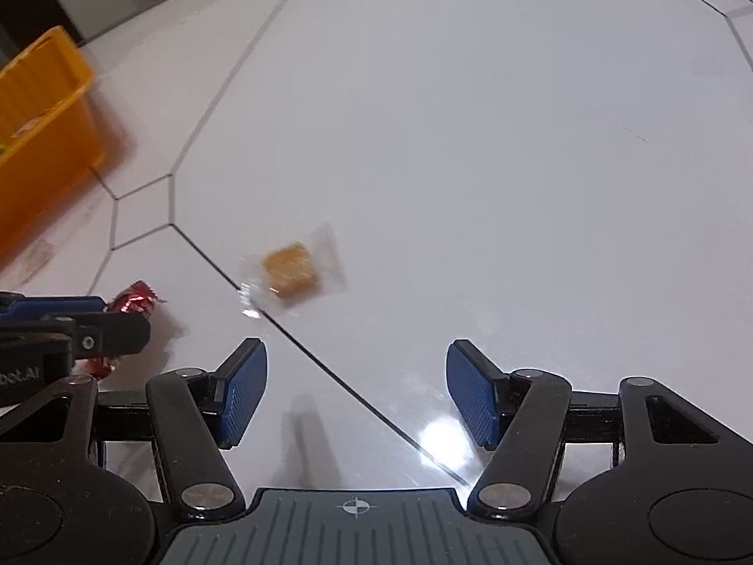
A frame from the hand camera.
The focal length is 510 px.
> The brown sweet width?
That'd be about 22 millimeters.
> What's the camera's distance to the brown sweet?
That's 224 millimeters.
